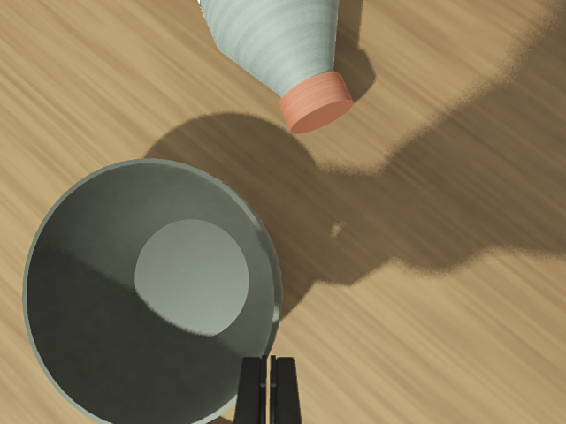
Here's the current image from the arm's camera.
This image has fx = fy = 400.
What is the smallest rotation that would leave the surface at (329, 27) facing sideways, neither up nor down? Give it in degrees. 24
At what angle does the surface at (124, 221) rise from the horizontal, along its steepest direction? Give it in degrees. 53
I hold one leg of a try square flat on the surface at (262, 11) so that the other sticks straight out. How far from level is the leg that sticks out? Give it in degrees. 59
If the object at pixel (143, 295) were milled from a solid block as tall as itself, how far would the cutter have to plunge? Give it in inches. 1.9
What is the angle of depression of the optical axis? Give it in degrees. 81
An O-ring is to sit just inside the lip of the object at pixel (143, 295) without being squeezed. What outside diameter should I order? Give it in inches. 4.2
